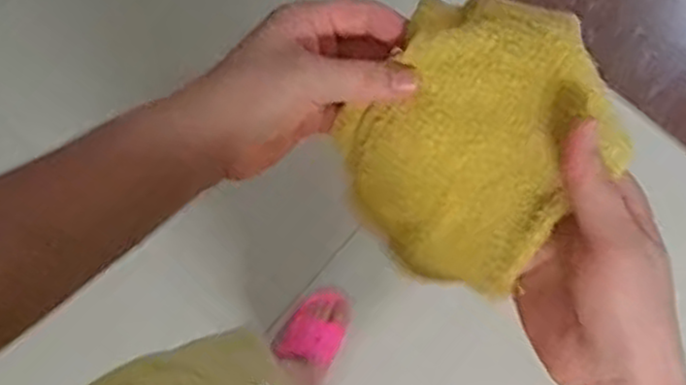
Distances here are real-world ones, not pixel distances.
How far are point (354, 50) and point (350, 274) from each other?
0.975 meters

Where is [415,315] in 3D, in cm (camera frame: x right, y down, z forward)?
(12.0, 20.2, 128.2)

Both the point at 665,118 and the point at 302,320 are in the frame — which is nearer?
the point at 302,320

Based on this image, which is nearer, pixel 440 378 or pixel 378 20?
pixel 378 20

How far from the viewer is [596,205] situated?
326mm

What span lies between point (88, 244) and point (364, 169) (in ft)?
0.490

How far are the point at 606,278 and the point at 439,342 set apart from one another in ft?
3.088

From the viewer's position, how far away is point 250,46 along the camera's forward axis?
0.394 m

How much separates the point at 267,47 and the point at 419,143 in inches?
3.62

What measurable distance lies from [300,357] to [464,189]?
1.007 meters

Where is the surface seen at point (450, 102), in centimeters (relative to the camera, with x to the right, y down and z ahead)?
(5.4, -4.5, 38.7)

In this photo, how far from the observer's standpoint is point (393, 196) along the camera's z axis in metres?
0.422

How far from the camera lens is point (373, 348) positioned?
130.6 centimetres

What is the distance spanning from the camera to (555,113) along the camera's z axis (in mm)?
356

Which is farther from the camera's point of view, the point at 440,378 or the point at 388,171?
the point at 440,378

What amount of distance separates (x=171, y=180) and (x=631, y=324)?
0.225 metres

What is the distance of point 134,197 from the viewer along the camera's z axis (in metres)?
0.392

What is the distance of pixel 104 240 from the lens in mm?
403

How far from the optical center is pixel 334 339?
134.3 centimetres

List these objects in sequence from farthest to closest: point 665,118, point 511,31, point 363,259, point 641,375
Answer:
point 665,118, point 363,259, point 511,31, point 641,375

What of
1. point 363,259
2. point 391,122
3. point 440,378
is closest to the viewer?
point 391,122

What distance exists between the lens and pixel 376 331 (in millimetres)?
1313

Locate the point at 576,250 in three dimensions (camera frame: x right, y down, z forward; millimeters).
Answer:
(104, 26, 344)
